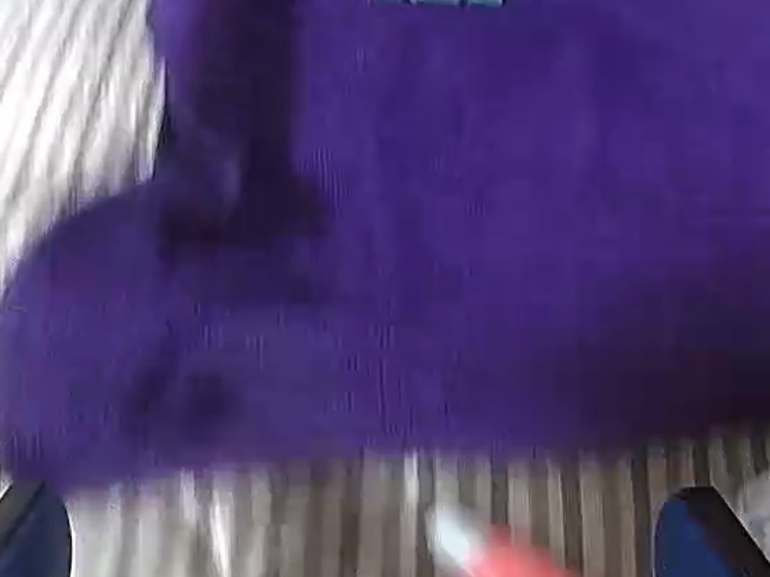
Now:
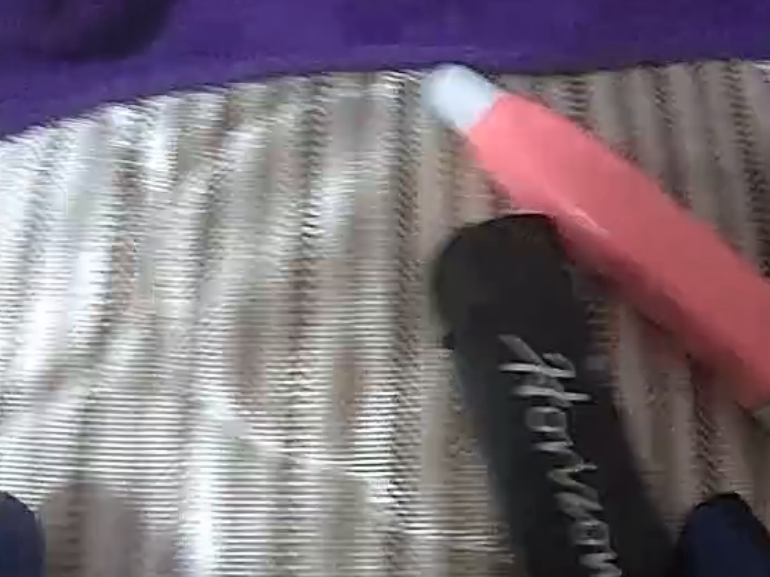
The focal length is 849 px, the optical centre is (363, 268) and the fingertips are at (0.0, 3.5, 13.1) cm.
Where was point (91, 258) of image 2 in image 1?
out of view
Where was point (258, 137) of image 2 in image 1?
[306, 517]
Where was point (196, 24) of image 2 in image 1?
[256, 431]
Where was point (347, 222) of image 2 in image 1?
out of view
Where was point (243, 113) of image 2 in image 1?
[292, 490]
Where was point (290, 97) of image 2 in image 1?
[333, 473]
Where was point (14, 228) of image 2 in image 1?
out of view
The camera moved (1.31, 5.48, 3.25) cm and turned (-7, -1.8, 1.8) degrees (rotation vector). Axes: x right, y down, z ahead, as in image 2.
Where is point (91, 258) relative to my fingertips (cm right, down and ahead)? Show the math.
In image 1: out of view, so can't triangulate
Estimated depth: about 13.6 cm
Right of the camera = (x - centre x) * depth / focal length = (91 - 363) * 13.6 / 849 = -4.4 cm
Down from the camera = (y - centre y) * depth / focal length = (258 - 268) * 13.6 / 849 = -0.2 cm
Offset = (right, down, depth) - fingertips = (-4.4, -0.2, 13.6) - (0.0, 3.5, 13.1) = (-4.4, -3.7, 0.5) cm
Would closing now pinch that exact spot? no
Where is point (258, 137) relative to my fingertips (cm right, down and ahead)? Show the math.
In image 1: (306, 517)
Lens distortion: small
With the camera's turn undone = (306, 517) rotated by (7, 1.8, -1.8) degrees = (340, 409)
Shift in y = 409 - 137 = 272 px
Pixels from centre = 409 - 268 = 141 px
Depth = (focal length * move down - pixels from centre * move ahead) / shift = (849 * 5.48 - 141 * 3.25) / 272 = (4652.52 - 458.25) / 272 = 4194.27 / 272 = 15.4 cm
Right of the camera = (x - centre x) * depth / focal length = (258 - 363) * 15.4 / 849 = -1.9 cm
Down from the camera = (y - centre y) * depth / focal length = (137 - 268) * 15.4 / 849 = -2.4 cm
Offset = (right, down, depth) - fingertips = (-1.9, -2.4, 15.4) - (0.0, 3.5, 13.1) = (-1.9, -5.9, 2.3) cm
Would closing now pinch that exact spot? no
